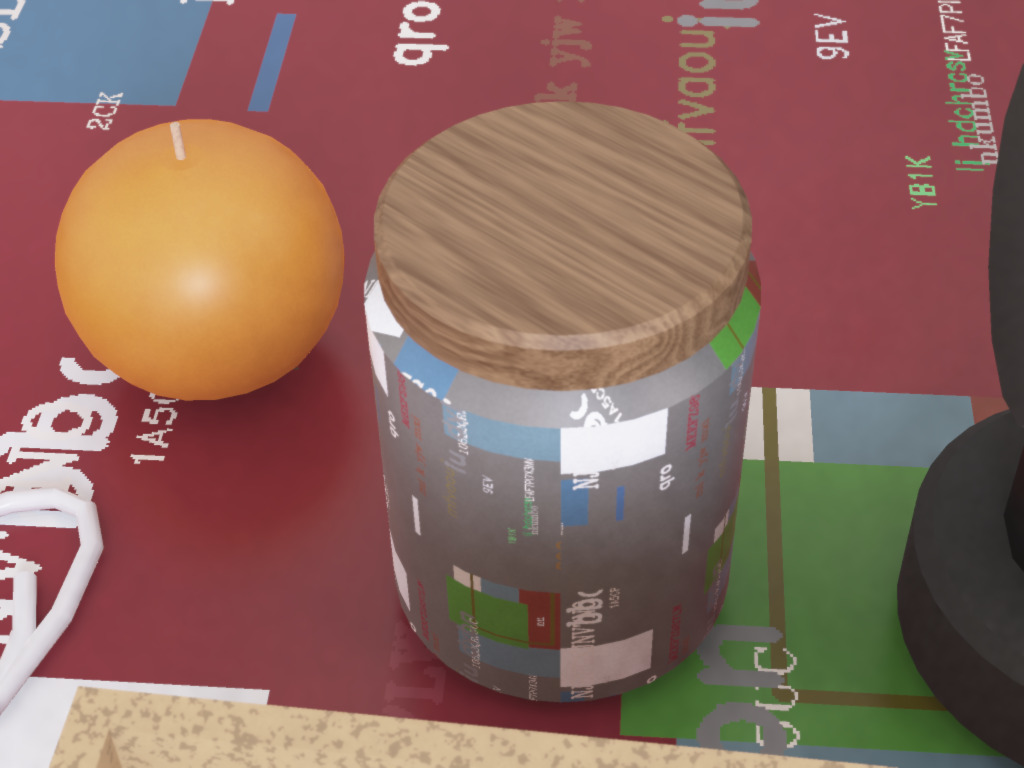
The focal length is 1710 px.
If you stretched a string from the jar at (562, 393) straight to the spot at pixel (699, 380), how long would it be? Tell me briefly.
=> Estimated: 2.8 cm.
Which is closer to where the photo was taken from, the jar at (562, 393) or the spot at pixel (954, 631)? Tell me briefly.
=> The jar at (562, 393), it seems.
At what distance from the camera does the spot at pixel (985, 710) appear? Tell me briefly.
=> About 38.6 cm.
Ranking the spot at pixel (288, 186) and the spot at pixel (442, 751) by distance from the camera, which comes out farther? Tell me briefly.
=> the spot at pixel (288, 186)
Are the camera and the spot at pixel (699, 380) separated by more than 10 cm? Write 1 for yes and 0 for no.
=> 1
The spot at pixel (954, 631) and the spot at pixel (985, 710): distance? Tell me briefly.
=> ~2.0 cm
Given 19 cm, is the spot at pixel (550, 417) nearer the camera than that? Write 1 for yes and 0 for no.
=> 0
